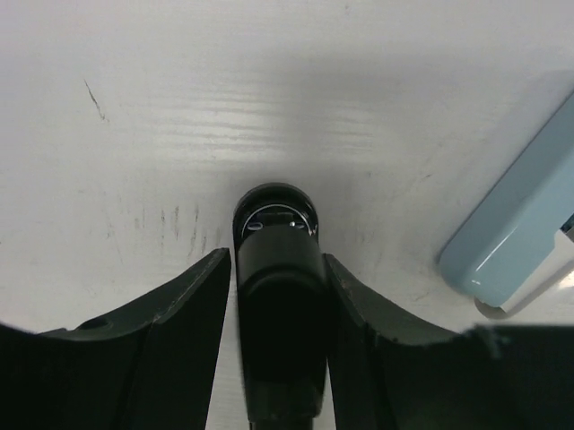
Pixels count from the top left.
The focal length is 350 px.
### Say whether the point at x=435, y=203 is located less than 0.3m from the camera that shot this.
yes

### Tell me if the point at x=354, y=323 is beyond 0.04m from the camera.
yes

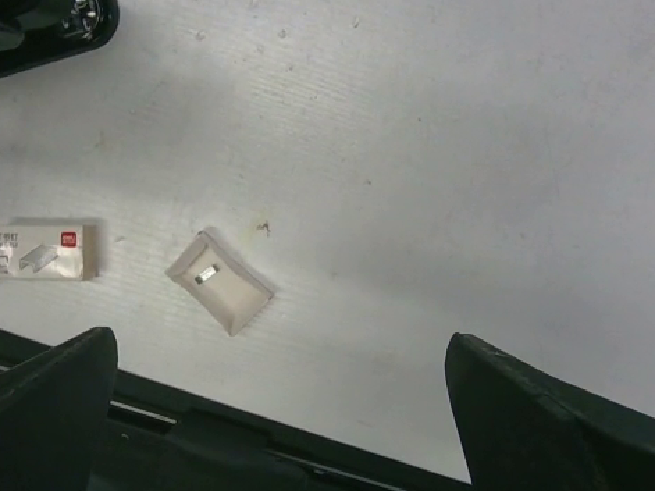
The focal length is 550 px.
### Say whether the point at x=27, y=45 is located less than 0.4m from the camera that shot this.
yes

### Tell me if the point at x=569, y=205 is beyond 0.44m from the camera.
no

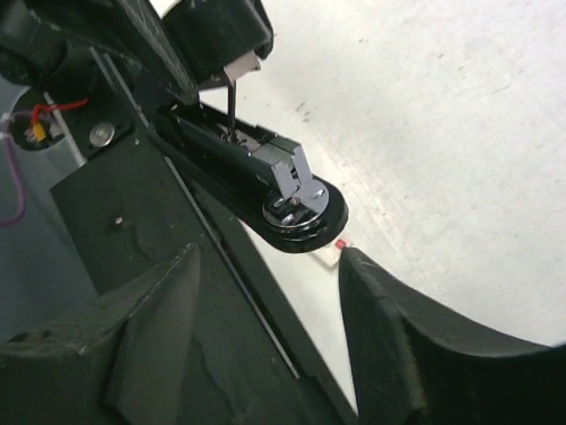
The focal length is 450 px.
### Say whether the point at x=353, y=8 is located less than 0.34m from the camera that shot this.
no

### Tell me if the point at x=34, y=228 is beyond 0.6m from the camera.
no

